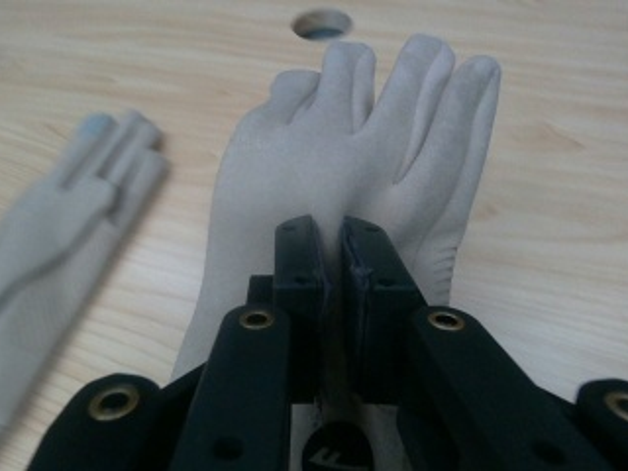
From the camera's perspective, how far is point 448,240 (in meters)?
0.152

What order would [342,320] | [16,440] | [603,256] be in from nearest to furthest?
[342,320], [16,440], [603,256]

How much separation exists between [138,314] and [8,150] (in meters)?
0.175

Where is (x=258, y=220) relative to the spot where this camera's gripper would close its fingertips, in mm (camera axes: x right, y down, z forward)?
(-21, -12, 38)

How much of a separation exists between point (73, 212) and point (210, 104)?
123 mm

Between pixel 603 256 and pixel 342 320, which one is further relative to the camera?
pixel 603 256

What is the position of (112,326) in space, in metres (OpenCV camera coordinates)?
(-0.100, 0.046, 0.205)

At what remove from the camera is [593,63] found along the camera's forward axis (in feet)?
1.019

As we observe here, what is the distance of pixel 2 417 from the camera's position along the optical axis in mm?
180

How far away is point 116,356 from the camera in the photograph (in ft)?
0.645

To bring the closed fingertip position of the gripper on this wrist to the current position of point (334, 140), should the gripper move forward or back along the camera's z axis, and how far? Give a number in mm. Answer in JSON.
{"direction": "forward", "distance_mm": 42}

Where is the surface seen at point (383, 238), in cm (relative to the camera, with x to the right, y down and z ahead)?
(1.5, 0.1, 9.8)

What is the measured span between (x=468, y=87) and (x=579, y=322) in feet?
0.400

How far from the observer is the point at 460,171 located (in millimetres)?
160

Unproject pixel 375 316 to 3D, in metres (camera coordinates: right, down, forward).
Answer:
(0.011, 0.015, 0.079)

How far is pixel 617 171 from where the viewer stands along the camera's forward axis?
254 millimetres

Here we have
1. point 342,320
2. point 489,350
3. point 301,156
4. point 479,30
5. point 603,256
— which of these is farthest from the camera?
point 479,30

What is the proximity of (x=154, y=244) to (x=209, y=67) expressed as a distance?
6.48 inches

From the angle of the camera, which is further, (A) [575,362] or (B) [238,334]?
(A) [575,362]

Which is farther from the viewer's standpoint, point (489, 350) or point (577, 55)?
point (577, 55)

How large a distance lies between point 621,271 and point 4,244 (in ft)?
1.038

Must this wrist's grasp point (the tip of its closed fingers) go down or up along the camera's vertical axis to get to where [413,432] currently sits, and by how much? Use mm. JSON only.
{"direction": "down", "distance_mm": 28}

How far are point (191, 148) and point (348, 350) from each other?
0.222m

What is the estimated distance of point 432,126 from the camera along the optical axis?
162mm

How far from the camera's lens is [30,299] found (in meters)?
0.209

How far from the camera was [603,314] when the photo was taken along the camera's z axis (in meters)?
0.204

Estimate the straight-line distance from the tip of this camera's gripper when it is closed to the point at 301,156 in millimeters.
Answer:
52
